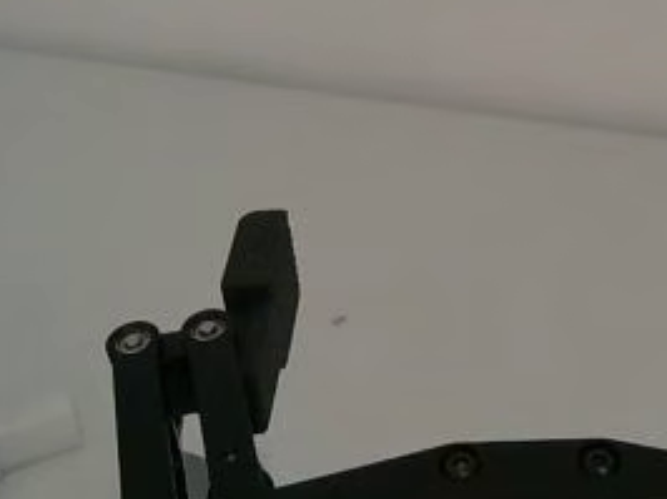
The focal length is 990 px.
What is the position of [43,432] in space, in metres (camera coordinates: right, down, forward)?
(-0.093, 0.058, 0.346)

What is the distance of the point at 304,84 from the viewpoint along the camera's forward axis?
55.3 cm

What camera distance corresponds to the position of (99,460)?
0.355 m

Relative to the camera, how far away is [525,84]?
508 mm

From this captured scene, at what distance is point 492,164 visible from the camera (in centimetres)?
48.4

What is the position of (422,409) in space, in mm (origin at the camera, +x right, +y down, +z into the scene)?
(33, 58, 369)

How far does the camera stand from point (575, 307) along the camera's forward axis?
15.97 inches

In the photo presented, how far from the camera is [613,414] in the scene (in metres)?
0.363

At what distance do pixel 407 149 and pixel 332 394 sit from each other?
0.529 ft

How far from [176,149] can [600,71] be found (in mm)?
218

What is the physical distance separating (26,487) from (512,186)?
24.5 cm

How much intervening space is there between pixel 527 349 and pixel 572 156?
0.139 metres

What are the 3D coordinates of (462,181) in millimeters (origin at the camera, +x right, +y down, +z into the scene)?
(63, -33, 473)

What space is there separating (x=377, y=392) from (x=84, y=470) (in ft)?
0.339

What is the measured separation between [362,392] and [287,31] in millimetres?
233

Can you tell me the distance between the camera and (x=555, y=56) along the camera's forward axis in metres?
0.493

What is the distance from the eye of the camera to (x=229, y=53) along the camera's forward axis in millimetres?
556

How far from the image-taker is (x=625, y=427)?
0.358 m
